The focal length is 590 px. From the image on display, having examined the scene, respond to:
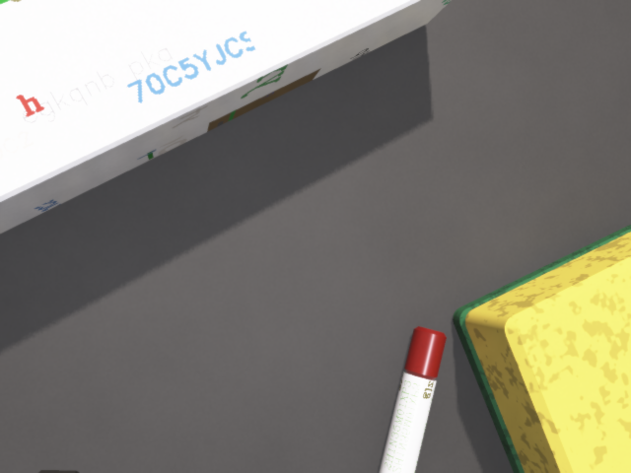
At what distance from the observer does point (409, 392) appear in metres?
0.147

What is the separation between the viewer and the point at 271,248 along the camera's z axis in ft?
0.487

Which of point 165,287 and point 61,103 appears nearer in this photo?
point 61,103

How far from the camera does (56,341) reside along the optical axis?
136mm

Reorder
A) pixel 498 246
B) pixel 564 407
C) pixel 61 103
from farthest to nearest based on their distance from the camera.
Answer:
pixel 498 246, pixel 564 407, pixel 61 103

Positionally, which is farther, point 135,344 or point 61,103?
point 135,344

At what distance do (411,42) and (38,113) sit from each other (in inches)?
3.86

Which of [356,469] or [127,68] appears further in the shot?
[356,469]

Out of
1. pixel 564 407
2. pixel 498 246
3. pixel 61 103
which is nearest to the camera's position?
pixel 61 103

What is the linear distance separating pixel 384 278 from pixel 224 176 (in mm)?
49

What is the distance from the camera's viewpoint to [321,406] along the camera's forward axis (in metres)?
0.150

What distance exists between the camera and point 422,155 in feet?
0.522

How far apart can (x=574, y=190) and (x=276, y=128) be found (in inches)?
3.48

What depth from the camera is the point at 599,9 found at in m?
0.174

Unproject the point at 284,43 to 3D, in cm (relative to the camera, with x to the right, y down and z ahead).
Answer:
(-0.6, -3.9, 11.9)

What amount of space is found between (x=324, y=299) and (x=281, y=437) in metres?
0.036

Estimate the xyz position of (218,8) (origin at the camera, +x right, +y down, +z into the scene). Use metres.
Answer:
(-0.019, -0.045, 0.116)

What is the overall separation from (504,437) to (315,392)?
0.053 metres

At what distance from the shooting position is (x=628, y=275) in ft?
0.455

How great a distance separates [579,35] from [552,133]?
1.22 inches

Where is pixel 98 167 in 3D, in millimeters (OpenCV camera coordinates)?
(-45, -14, 120)

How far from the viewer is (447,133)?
0.161 m

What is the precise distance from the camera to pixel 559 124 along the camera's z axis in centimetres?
16.9
